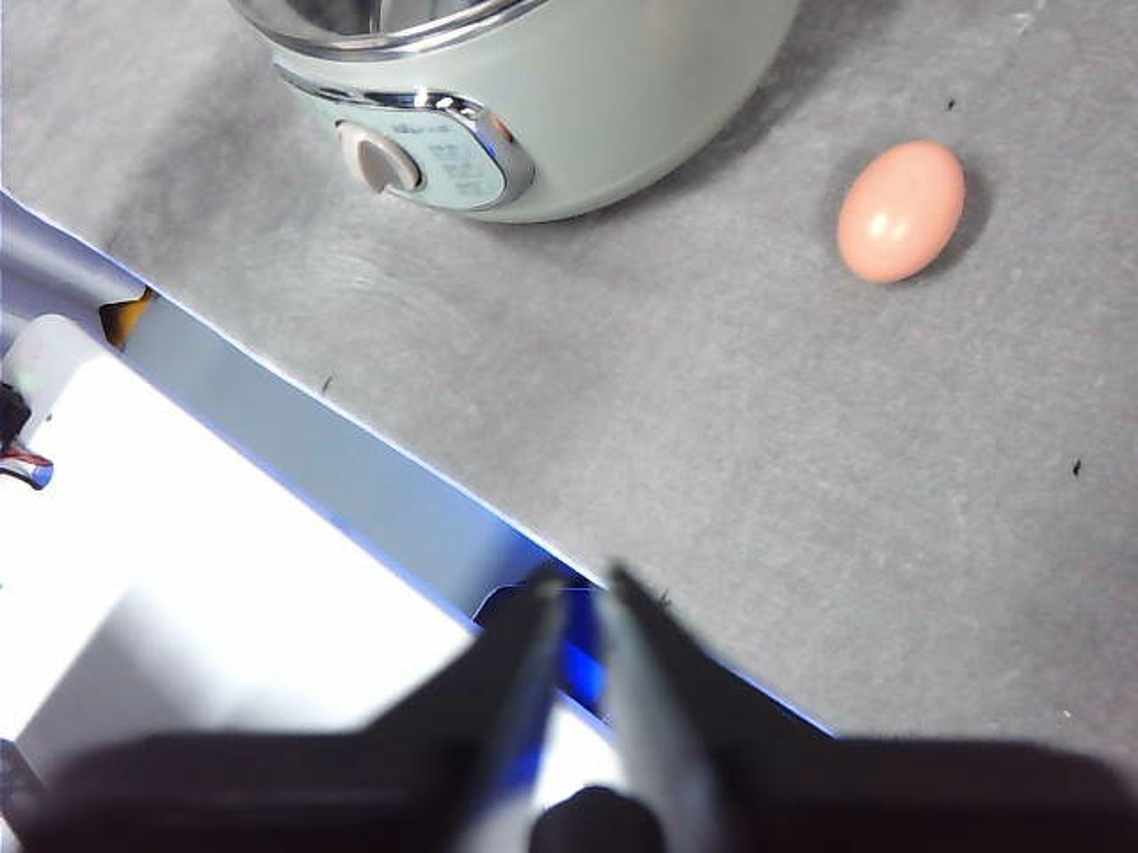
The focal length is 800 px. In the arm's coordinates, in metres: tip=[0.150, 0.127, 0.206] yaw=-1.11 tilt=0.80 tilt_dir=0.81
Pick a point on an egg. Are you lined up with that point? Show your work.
Egg: at (904, 210)
Spot straight below the gripper: (747, 668)
Error right in the image ≈ 0.076 m
Error up in the image ≈ 0.163 m
Image right, in the arm's axes = (cos(yaw), sin(yaw)) = (cos(-1.11), sin(-1.11)) = (0.445, -0.896)
Image up, in the arm's axes = (-sin(yaw), cos(yaw)) = (0.896, 0.445)
Move = error right × image right + error up × image up = 0.076 × (0.445, -0.896) + 0.163 × (0.896, 0.445) = (0.180, 0.004) m
Target = tip + move = (0.150, 0.127) + (0.180, 0.004) = (0.330, 0.131) m
Length of the move = √(0.180² + 0.004²) = 0.180 m
Lined up (within 0.02 m)? 0.180 ≥ 0.02, so no
